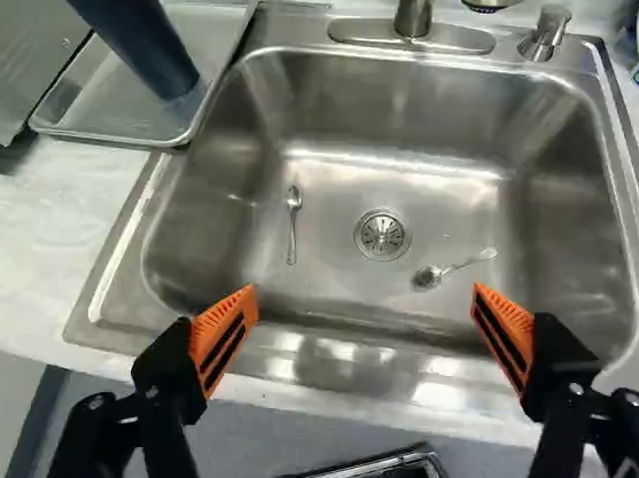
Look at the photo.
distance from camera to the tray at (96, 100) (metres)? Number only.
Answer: 0.387
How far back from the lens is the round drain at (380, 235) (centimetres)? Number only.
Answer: 54.3
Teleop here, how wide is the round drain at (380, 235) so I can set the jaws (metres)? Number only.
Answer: 0.097
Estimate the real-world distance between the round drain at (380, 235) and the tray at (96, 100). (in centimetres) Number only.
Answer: 49.0
